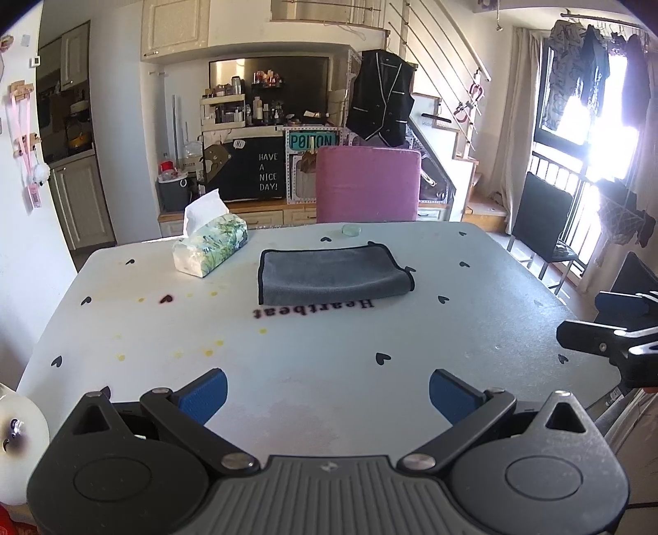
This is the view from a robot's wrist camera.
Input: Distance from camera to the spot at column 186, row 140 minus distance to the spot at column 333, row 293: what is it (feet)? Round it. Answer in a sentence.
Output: With the spot at column 333, row 293 set to zero depth, the spot at column 186, row 140 sits at 5 feet.
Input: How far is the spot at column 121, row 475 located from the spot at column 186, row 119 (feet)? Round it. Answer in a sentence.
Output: A string stretched from the spot at column 121, row 475 to the spot at column 186, row 119 would measure 8 feet.
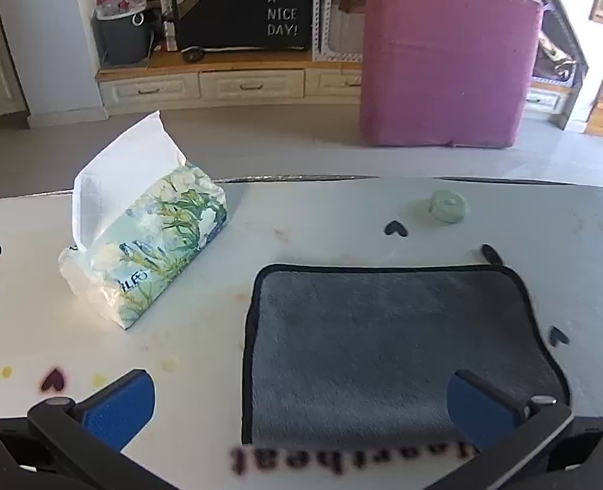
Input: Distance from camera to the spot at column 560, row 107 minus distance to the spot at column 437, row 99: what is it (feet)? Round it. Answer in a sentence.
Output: With the spot at column 437, row 99 set to zero depth, the spot at column 560, row 107 sits at 1 foot.
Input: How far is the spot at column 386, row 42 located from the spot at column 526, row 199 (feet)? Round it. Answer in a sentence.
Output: A string stretched from the spot at column 386, row 42 to the spot at column 526, row 199 would measure 4 feet.
